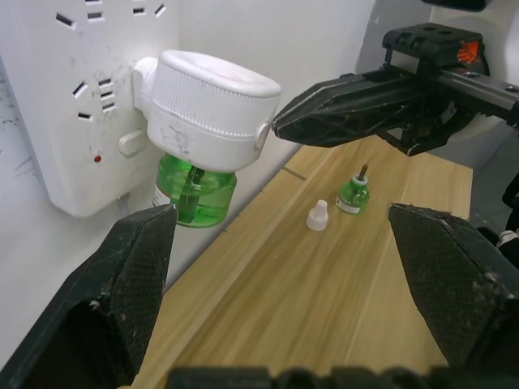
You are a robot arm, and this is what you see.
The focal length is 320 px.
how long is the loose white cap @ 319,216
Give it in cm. 3.8
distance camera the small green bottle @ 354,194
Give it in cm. 44.4
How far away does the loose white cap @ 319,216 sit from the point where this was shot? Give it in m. 0.422
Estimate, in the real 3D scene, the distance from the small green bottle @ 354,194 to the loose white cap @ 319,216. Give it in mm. 64
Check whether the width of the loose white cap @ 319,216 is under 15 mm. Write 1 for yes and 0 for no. 0
